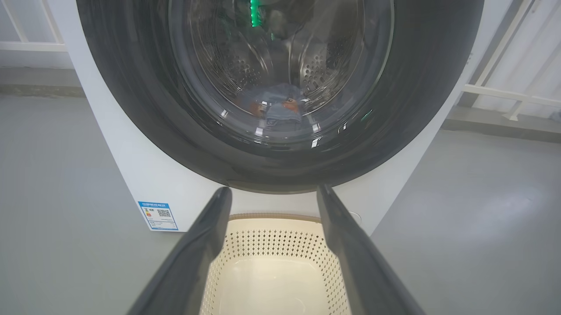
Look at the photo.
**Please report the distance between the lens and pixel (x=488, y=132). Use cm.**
113.5 cm.

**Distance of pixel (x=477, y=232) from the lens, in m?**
0.615 m.

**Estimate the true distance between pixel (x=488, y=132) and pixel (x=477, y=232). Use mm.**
836 mm.

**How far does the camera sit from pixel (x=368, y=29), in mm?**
283 mm.

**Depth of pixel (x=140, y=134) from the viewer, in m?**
0.346 m.

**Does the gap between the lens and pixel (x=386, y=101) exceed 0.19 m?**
Yes.

